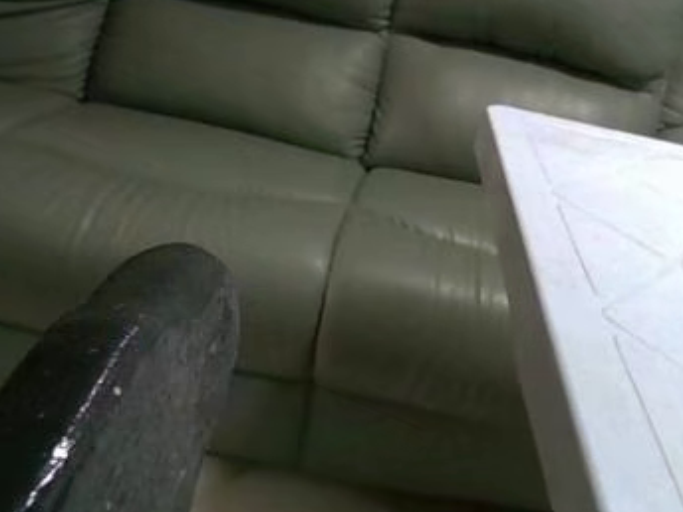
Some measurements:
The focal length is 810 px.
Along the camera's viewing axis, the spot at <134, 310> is 8 centimeters out.
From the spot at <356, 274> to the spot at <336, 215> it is 14 centimeters.
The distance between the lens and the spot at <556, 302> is 41 centimeters.
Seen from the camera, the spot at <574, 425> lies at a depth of 32 centimeters.
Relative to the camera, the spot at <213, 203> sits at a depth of 108 centimeters.
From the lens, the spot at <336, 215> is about 112 centimeters away.
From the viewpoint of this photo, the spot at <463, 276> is 103 centimeters away.
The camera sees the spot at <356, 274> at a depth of 101 centimeters.
